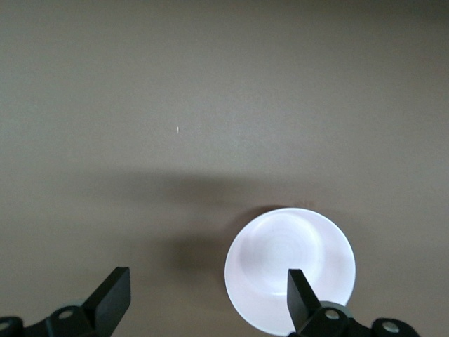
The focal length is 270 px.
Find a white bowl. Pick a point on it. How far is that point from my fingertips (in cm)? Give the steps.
Where the fingertips would meet: at (209, 274), depth ≈ 16.4 cm
White bowl: at (285, 239), depth ≈ 28.5 cm
Ahead = object depth − fingertip depth = 28.5 − 16.4 = 12.1 cm
Right of the fingertips ≈ 7.2 cm
Down from the fingertips ≈ 0.9 cm
Total distance = √(ahead² + right² + down²) = √(12.1² + 7.2² + 0.9²) = 14.1 cm
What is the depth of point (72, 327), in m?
0.096
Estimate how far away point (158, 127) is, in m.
0.277
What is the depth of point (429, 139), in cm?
28.4
